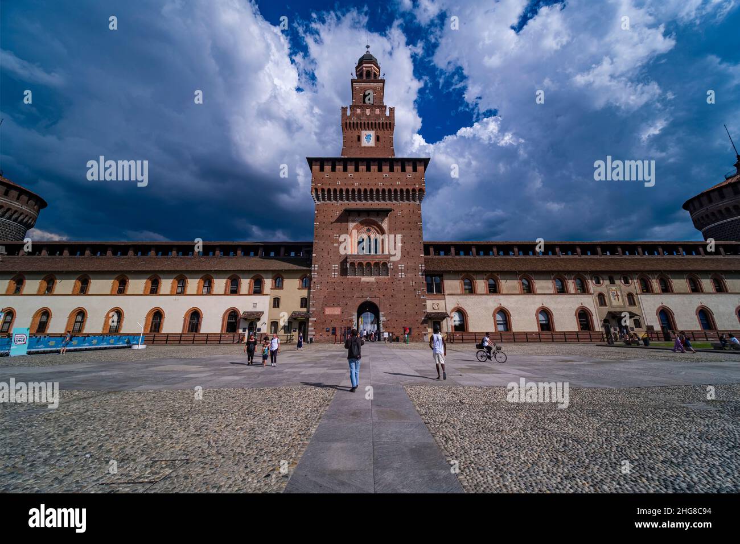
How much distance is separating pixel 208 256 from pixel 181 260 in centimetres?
288

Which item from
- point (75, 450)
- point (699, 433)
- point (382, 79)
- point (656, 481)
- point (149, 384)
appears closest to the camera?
point (656, 481)

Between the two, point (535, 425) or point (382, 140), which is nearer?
point (535, 425)

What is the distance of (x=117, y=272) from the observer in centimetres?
3094

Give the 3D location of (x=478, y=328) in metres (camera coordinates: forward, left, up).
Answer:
(29.83, -12.19, -6.37)

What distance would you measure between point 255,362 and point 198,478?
11.9 metres

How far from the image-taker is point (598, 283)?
3148 cm

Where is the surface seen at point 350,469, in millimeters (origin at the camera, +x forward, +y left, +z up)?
(2955, 219, -2197)

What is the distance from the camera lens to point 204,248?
115 ft

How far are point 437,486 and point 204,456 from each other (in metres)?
2.94

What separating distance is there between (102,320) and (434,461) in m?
40.4

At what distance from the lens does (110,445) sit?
3.79 metres

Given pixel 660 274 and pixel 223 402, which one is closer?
pixel 223 402

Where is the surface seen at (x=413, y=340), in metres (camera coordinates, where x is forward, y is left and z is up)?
(28.17, -4.62, -7.22)

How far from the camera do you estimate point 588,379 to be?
8867 mm

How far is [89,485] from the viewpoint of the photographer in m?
2.71

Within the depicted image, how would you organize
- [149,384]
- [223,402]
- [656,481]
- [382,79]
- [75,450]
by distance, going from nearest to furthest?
[656,481] → [75,450] → [223,402] → [149,384] → [382,79]

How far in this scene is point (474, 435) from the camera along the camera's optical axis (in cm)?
420

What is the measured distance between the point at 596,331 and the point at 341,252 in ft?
98.6

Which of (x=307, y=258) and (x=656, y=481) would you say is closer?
(x=656, y=481)

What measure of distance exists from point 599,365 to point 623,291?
1062 inches

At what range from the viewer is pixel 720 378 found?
887 cm

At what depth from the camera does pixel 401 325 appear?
2859 centimetres
